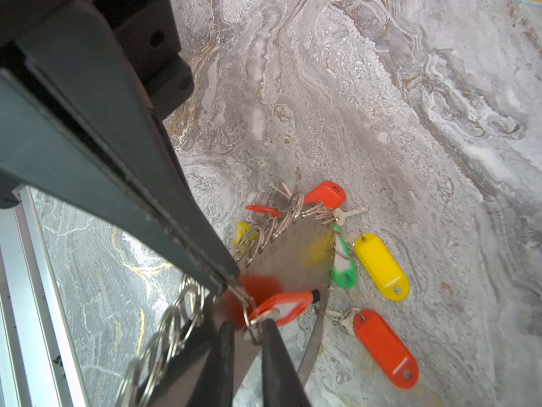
**Would the yellow-tagged key @ (377, 259) sit on the left once the photo is rotated through 180 degrees?**
yes

**To push the red-tagged key @ (389, 352) off the nearer of the photo's left and right edges, which side of it do I poke, right or left?**
left

**Does the right half of the photo contain less or more of the red-tagged key @ (389, 352) than the left half?**
more

